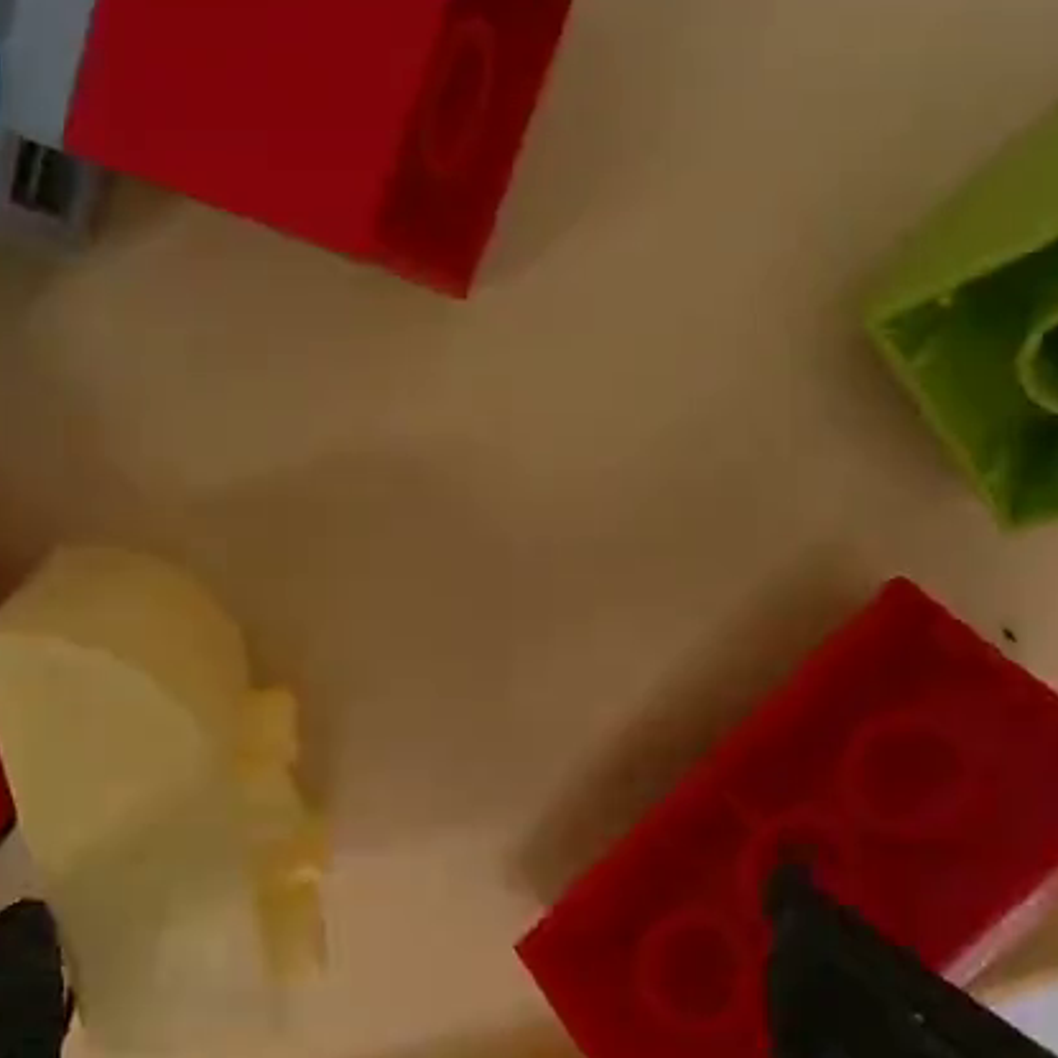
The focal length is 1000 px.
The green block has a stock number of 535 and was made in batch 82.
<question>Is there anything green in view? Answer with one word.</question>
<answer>Yes</answer>
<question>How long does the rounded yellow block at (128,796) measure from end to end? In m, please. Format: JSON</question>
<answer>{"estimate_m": 0.05}</answer>
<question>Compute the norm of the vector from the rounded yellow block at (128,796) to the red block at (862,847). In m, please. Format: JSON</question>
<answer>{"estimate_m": 0.08}</answer>
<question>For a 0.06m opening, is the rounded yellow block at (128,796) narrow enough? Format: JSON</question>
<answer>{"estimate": true}</answer>
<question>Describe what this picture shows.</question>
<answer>Red, green and pale yellow toy blocks lie scattered on a tan surface, with dark gripper tips at the bottom edge.</answer>
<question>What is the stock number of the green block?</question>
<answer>The stock number of the green block is 535.</answer>
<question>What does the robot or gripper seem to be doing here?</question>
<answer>It seems to be picking up or sorting toy building blocks.</answer>
